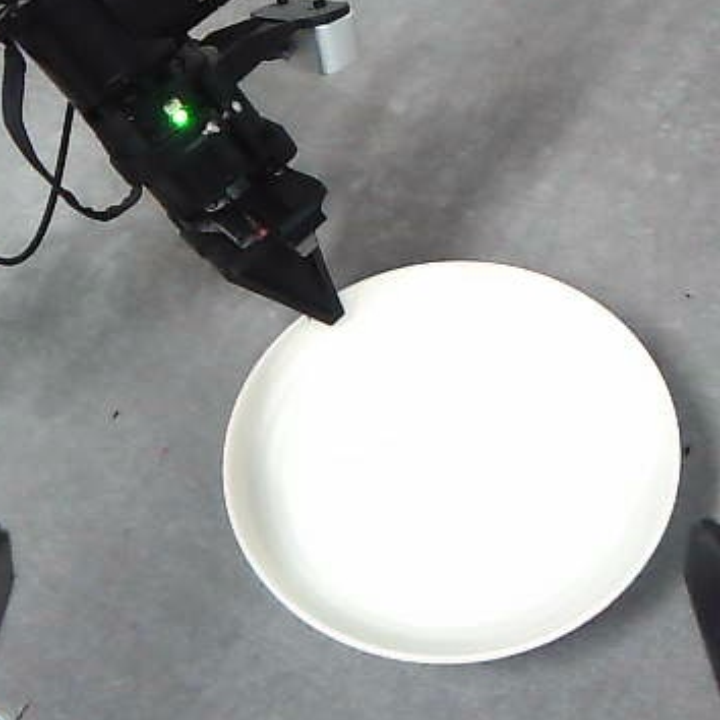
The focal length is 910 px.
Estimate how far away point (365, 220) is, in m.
0.548
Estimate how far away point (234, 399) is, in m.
0.497
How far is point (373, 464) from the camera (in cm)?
44.5
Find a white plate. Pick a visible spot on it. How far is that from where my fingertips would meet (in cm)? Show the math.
Where the fingertips would meet: pixel (355, 550), depth: about 12.3 cm
White plate: pixel (450, 460), depth: about 44.1 cm
Ahead = object depth - fingertip depth = 44.1 - 12.3 = 31.8 cm
Right of the fingertips: about 4.8 cm
Down from the fingertips: about 3.3 cm
Distance = sqrt(ahead^2 + right^2 + down^2) = sqrt(31.8^2 + 4.8^2 + 3.3^2) = 32.3 cm
